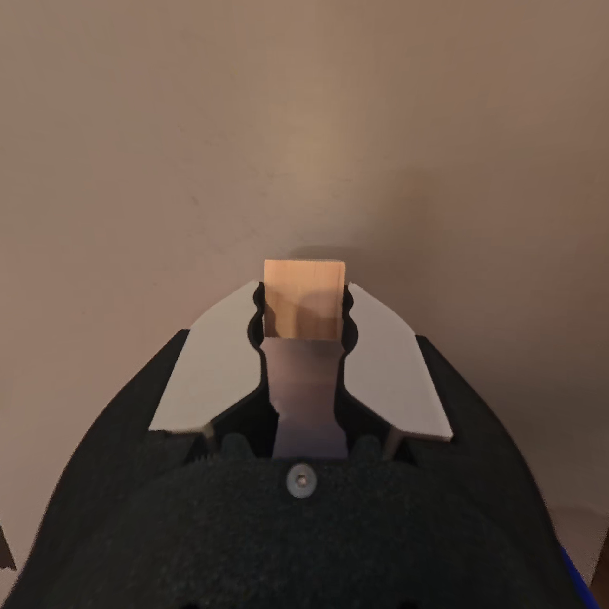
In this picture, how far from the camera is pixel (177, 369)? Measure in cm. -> Around 7.6 centimeters.
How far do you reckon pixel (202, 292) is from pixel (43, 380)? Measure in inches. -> Around 6.7 inches.
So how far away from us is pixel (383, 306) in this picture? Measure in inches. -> Around 4.2 inches.
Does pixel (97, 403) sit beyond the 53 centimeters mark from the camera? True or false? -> False.
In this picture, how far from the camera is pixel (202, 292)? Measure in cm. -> Around 19.4 centimeters.
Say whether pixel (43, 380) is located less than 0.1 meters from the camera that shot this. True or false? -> False.
